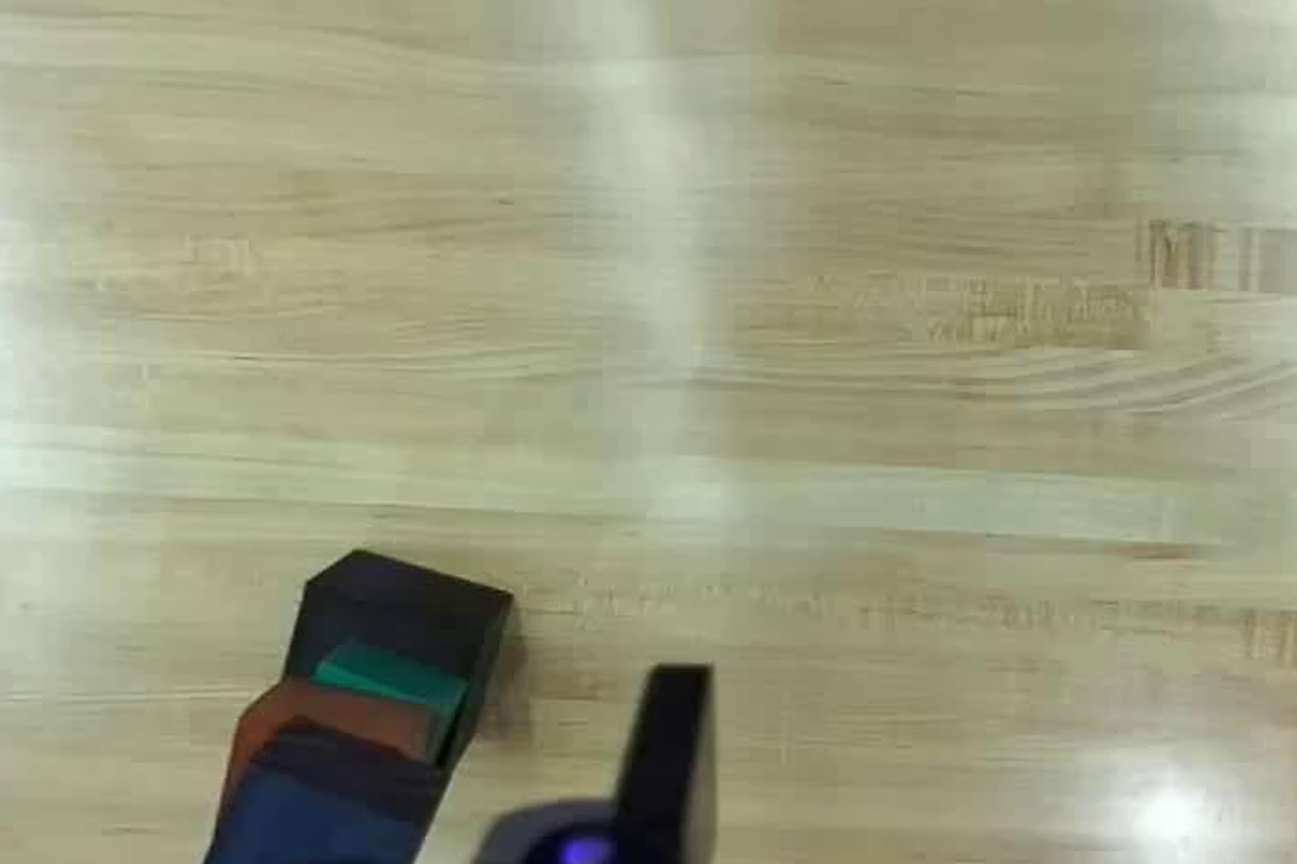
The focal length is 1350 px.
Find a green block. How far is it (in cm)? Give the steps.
Position in the image: (360, 665)
Opposite edges: (326, 657), (458, 703)
Size in the image = sqrt((458 - 326)^2 + (703 - 657)^2) = 140 px
Real size: about 4.6 cm
Depth = focal length * real size / size in the image = 1350 * 4.6 / 140 = 44.4 cm
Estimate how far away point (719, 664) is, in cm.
56.9
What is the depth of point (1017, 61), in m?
0.528
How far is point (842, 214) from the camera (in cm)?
53.6
